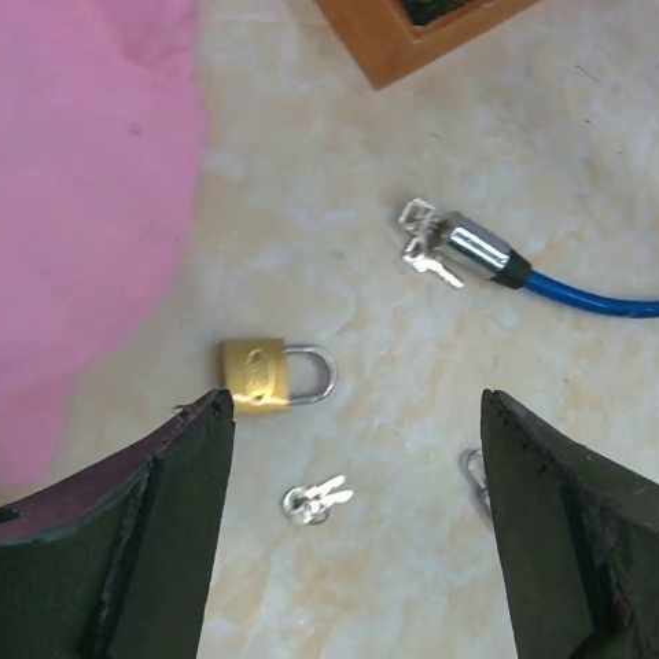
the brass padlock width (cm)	3.5
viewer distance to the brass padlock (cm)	28.7
